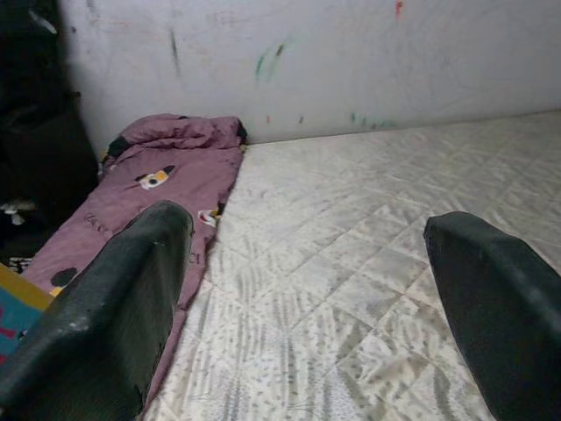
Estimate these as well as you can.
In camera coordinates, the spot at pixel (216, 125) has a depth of 120.5 cm.
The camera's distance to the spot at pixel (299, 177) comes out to 104.0 cm.
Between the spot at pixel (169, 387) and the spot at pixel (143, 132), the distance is 94.1 cm.
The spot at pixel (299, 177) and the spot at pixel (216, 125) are 36.8 cm apart.
